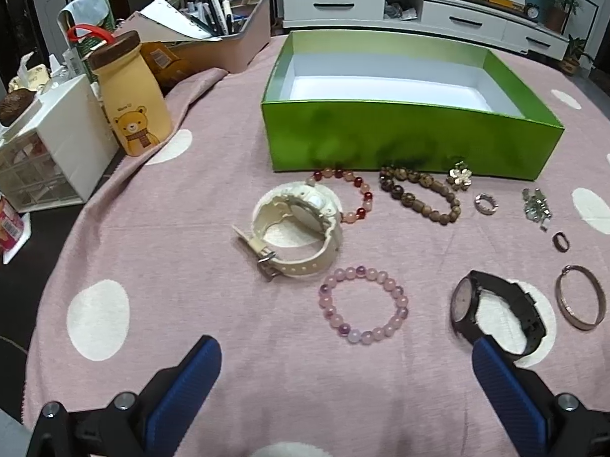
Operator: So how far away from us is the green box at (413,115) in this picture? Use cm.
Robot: 22.2 cm
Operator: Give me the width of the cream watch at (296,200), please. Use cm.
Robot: 6.4 cm
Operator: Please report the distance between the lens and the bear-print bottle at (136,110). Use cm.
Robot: 24.8 cm
